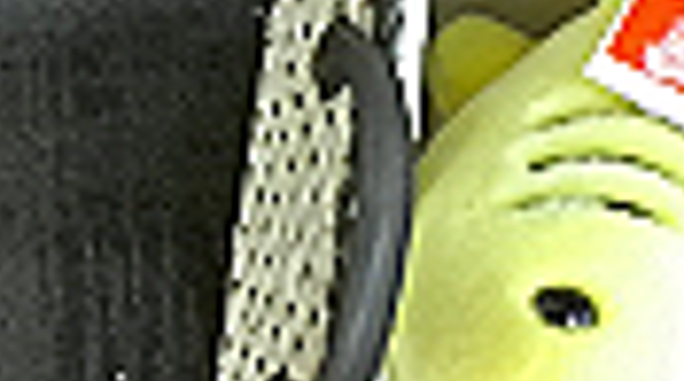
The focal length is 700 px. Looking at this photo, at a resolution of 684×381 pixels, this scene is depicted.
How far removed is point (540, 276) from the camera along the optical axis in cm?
18.8

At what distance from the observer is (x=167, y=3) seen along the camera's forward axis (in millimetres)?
368

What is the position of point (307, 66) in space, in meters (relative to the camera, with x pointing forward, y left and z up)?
(0.294, 0.015, 0.052)

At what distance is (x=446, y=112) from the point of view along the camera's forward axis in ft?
1.011

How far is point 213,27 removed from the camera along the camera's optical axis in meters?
0.375

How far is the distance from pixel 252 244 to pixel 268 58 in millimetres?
99

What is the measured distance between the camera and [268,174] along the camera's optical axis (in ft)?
1.103

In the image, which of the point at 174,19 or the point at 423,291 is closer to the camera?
the point at 423,291

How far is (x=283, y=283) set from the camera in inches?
11.56

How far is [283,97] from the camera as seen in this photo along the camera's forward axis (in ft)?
1.072

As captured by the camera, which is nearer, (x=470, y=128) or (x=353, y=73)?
(x=353, y=73)

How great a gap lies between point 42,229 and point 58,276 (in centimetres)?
2.4

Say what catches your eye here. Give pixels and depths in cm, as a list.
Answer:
- basket [299,213]: 28.5 cm
- yellow-green plush [586,268]: 18.7 cm
- black loop handle [361,252]: 17.4 cm

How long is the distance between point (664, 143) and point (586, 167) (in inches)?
0.97

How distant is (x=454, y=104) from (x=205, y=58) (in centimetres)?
14.2

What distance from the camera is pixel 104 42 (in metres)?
0.356

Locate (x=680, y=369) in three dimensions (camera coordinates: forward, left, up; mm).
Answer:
(191, -94, -50)

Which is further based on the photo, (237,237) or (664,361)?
(237,237)
